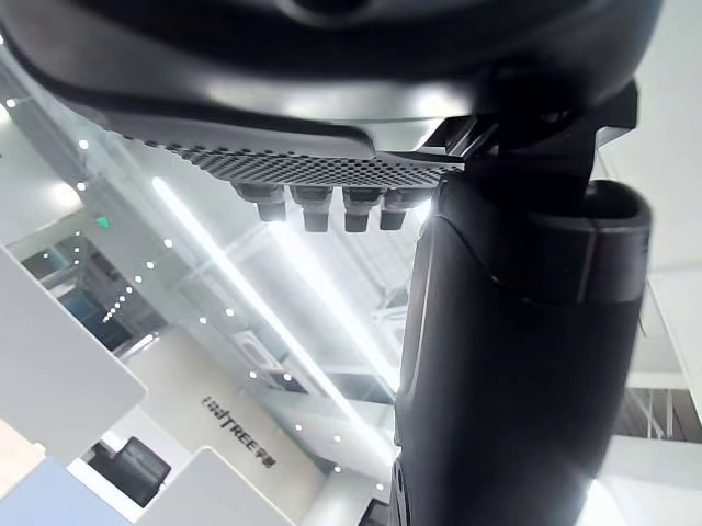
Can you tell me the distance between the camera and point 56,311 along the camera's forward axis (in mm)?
864

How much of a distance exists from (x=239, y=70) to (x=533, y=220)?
0.040m

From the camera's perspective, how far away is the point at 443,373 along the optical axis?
5.4 cm

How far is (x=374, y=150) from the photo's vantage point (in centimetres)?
6.7

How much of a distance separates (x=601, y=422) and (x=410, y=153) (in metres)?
0.061

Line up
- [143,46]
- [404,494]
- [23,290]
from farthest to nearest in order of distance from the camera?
[23,290] > [404,494] > [143,46]

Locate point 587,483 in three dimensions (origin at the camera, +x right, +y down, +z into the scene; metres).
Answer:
(0.034, 0.031, 0.050)

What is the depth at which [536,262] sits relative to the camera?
0.132 ft

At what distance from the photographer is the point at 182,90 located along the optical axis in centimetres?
4.2

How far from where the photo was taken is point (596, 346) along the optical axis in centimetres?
4.2

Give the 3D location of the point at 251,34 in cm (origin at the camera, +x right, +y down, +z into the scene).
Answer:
(-1.2, -2.7, 3.7)

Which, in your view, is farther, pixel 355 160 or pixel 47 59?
pixel 355 160

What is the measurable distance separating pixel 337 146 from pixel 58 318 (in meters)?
1.136

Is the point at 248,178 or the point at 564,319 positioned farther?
the point at 248,178

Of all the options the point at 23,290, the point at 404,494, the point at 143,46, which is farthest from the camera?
the point at 23,290

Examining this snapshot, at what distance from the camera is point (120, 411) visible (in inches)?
35.86

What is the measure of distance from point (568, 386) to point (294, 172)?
76 mm

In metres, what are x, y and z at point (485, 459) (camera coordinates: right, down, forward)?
(0.019, 0.028, 0.051)

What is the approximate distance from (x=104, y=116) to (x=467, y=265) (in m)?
0.055

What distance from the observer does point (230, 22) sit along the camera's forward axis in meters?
0.037

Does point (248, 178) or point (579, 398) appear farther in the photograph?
point (248, 178)

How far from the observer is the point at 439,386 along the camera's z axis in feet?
0.182

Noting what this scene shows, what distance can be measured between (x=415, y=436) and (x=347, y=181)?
0.076m
